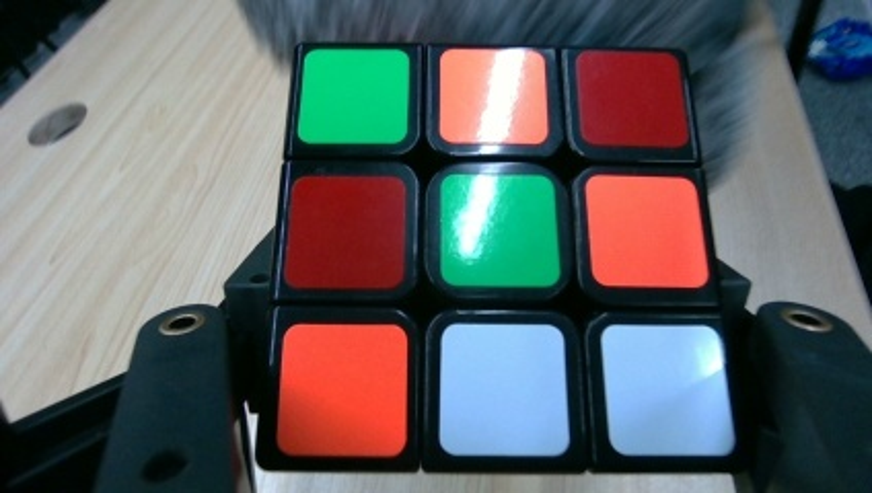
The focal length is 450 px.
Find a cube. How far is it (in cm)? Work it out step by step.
Pixel: (498, 255)
Edges: (428, 233), (566, 233)
Span in pixels = 566 - 428 = 138 px
True span ≈ 2.2 cm
Depth = focal length · true span / span in pixels = 450 · 2.2 / 138 = 7.2 cm
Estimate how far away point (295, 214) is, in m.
0.072
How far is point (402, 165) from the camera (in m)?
0.073
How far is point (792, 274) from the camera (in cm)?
18.5
